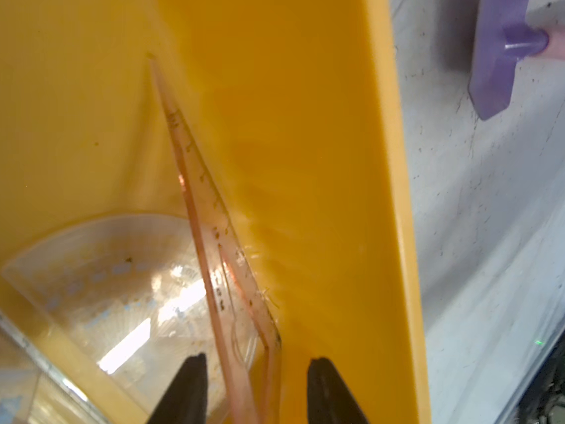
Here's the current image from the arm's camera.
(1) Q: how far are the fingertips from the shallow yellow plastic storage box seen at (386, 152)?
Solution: The shallow yellow plastic storage box seen at (386, 152) is 6.9 centimeters away.
